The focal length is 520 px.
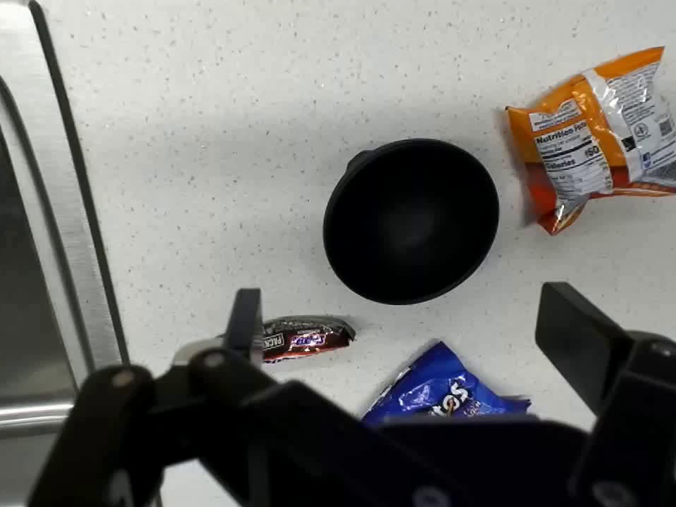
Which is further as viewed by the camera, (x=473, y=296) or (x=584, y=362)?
(x=473, y=296)

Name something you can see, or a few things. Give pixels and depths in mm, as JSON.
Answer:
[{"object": "black bowl", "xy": [411, 222], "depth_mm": 381}]

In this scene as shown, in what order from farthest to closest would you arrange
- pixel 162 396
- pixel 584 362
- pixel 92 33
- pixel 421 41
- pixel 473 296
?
pixel 473 296, pixel 421 41, pixel 92 33, pixel 584 362, pixel 162 396

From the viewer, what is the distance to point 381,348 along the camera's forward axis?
1.503ft

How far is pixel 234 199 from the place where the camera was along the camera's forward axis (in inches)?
14.80

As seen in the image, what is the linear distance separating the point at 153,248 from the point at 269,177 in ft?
0.340

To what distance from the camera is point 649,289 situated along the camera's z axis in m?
0.472

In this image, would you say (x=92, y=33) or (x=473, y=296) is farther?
(x=473, y=296)

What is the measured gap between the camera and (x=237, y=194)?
375 mm

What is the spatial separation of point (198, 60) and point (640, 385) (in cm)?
31.1

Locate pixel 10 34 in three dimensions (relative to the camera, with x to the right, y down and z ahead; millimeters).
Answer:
(-199, -134, 302)

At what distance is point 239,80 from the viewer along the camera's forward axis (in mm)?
340

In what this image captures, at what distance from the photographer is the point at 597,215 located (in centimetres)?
43.0

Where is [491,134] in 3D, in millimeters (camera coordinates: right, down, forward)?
(111, -86, 385)

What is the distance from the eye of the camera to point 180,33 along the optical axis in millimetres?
322

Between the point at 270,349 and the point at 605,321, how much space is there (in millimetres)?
307

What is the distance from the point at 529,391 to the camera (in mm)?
507

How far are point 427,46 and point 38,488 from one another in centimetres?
34.0
